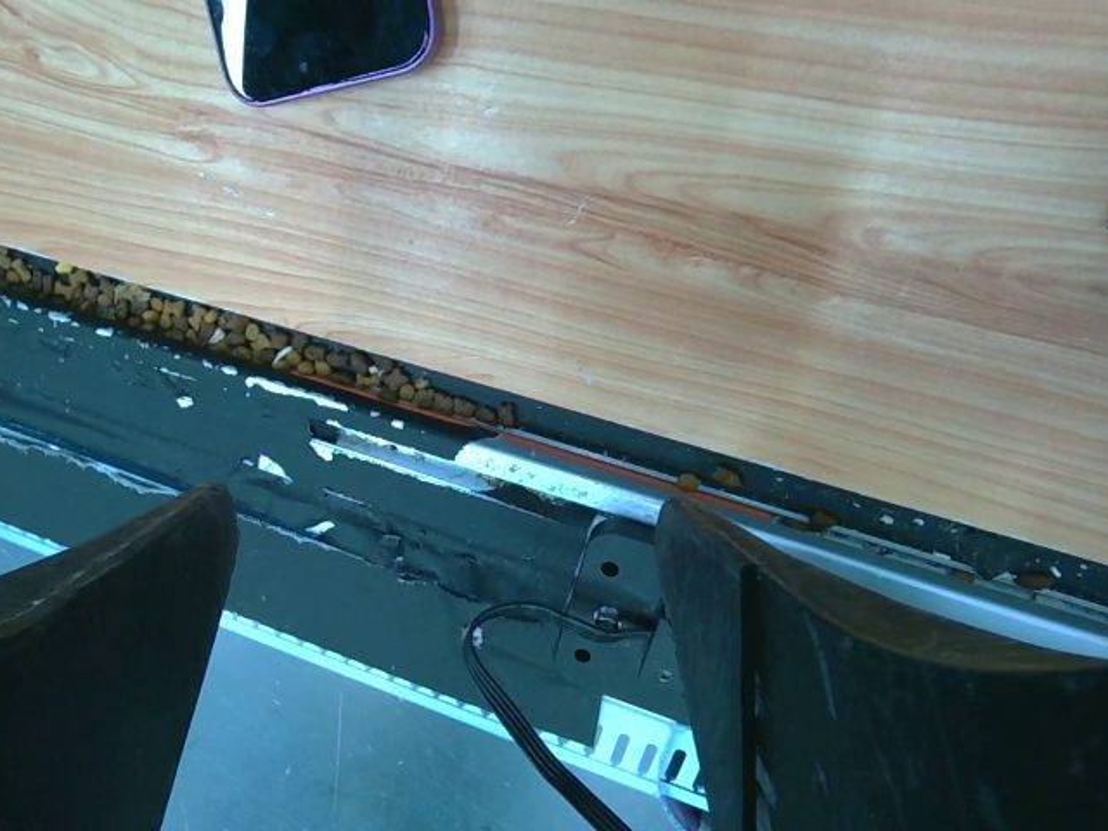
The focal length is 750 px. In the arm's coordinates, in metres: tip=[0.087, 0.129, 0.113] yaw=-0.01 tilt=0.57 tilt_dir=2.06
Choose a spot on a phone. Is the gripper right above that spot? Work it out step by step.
Phone: at (303, 47)
Going straight down, the gripper lands at: (550, 351)
Error right in the picture ≈ -0.074 m
Error up in the picture ≈ 0.090 m
Picture right, in the arm's axes = (cos(yaw), sin(yaw)) = (cos(-0.01), sin(-0.01)) = (1.000, -0.010)
Picture up, in the arm's axes = (-sin(yaw), cos(yaw)) = (0.010, 1.000)
Move = error right × picture right + error up × picture up = -0.074 × (1.000, -0.010) + 0.090 × (0.010, 1.000) = (-0.073, 0.091) m
Goal = tip + move = (0.087, 0.129) + (-0.073, 0.091) = (0.014, 0.220) m
Length of the move = √((-0.073)² + 0.091²) = 0.117 m
Lined up (within 0.02 m)? 0.117 ≥ 0.02, so no
